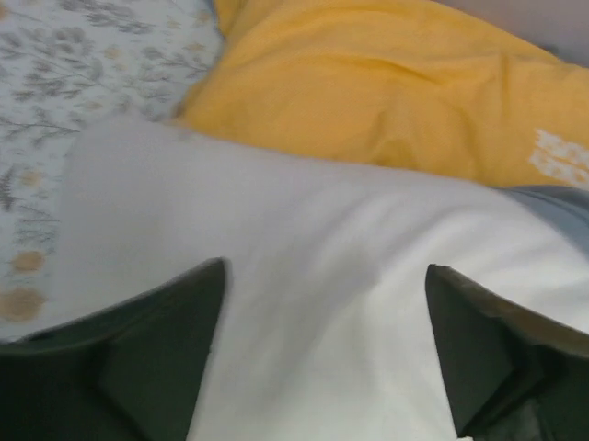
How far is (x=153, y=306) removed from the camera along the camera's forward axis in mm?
102

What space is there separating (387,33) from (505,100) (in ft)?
0.498

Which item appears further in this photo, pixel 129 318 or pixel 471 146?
pixel 471 146

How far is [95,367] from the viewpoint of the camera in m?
0.074

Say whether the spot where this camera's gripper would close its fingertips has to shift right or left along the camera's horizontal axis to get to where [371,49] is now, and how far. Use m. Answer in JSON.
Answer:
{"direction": "right", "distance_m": 0.066}

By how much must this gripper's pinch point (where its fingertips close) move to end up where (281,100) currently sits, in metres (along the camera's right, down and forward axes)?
(-0.024, -0.129, 0.215)

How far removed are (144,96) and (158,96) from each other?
1.4 cm

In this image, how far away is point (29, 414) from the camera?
0.198 ft

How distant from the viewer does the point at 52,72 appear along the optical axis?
0.435 metres

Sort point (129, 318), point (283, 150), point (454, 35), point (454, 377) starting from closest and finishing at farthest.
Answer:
1. point (129, 318)
2. point (454, 377)
3. point (283, 150)
4. point (454, 35)

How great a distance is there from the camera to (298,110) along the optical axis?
36.1 centimetres

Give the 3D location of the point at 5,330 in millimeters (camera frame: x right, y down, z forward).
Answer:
(-248, 95, 362)

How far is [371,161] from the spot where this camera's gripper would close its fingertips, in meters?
0.243

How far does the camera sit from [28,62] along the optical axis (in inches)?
17.07

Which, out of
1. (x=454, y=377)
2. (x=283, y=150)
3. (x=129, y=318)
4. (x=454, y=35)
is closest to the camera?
(x=129, y=318)

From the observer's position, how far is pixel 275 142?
0.349 meters

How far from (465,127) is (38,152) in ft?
1.422

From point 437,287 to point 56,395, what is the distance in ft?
0.369

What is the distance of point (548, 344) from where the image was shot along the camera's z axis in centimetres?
6.9

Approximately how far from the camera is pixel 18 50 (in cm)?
43.5

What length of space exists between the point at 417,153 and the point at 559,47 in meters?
0.370

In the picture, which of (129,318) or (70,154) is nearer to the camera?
(129,318)

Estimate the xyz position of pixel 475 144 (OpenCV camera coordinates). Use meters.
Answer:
(0.192, -0.081, 0.403)

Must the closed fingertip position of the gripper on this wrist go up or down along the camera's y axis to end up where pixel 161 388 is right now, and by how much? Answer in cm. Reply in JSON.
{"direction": "down", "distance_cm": 2.1}

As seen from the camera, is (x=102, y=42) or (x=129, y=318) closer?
(x=129, y=318)

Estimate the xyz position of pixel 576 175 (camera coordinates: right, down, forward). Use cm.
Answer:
(31.6, -5.1, 41.3)

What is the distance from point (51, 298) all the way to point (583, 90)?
603mm
